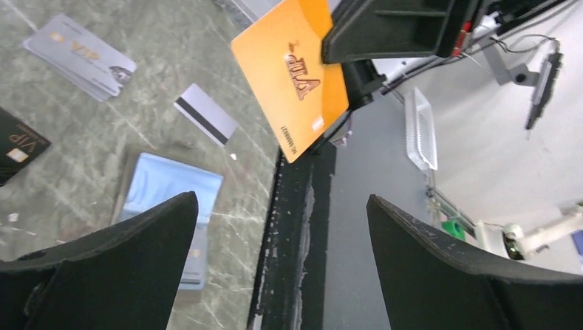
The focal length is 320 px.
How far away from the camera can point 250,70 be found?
5.44 inches

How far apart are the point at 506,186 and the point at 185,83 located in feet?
6.34

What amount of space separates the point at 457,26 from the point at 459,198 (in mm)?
2046

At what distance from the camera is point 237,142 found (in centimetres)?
46.3

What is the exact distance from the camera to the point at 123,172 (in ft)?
1.11

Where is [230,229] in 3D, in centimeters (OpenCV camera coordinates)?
(-7.8, 8.2, 40.7)

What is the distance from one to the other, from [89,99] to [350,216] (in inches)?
17.43

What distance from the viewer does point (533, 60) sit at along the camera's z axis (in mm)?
788

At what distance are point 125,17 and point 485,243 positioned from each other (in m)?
1.06

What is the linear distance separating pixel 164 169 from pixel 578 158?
1.87 m

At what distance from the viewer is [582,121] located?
1243mm

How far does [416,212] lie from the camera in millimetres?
793

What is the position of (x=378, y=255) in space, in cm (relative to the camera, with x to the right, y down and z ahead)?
(3.5, 3.7, 12.8)

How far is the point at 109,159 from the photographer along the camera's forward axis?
0.33m

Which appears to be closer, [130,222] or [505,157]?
[130,222]

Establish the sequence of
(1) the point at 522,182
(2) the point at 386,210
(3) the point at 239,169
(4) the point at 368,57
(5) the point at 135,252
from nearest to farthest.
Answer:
(5) the point at 135,252, (2) the point at 386,210, (4) the point at 368,57, (3) the point at 239,169, (1) the point at 522,182

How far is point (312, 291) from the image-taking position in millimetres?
462

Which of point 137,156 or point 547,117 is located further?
point 547,117

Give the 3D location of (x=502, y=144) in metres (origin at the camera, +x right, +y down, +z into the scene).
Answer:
(0.961, -0.094, 1.434)

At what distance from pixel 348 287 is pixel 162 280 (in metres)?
0.46

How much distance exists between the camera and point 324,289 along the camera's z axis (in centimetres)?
47.8

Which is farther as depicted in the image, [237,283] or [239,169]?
[239,169]

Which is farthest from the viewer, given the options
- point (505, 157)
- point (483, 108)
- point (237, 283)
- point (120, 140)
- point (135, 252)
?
point (505, 157)
